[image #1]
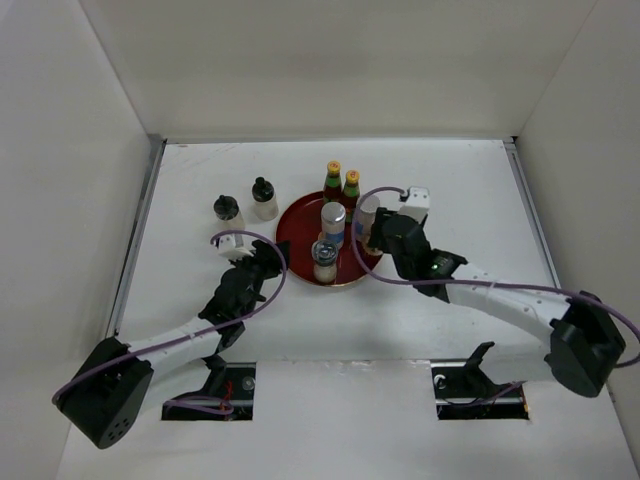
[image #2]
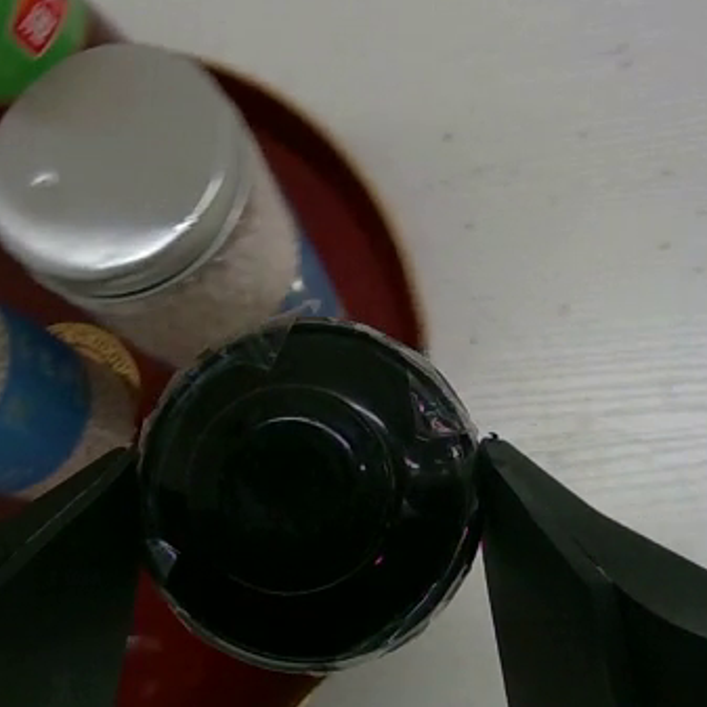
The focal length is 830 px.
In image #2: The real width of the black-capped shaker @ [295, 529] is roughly 5.4 centimetres.
